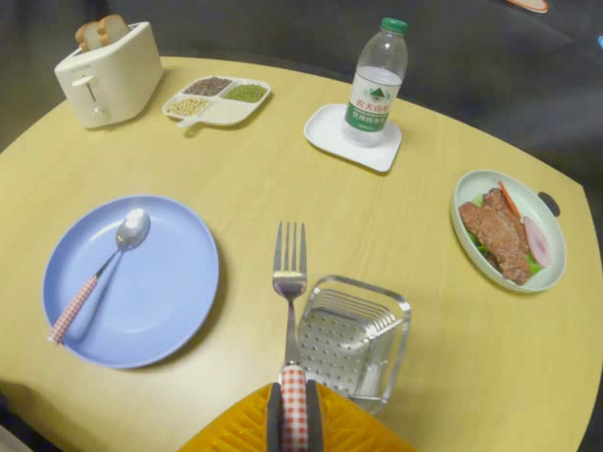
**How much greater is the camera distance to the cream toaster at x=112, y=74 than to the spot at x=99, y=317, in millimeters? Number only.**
93

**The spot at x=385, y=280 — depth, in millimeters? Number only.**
335

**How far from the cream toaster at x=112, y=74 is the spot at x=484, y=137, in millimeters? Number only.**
654

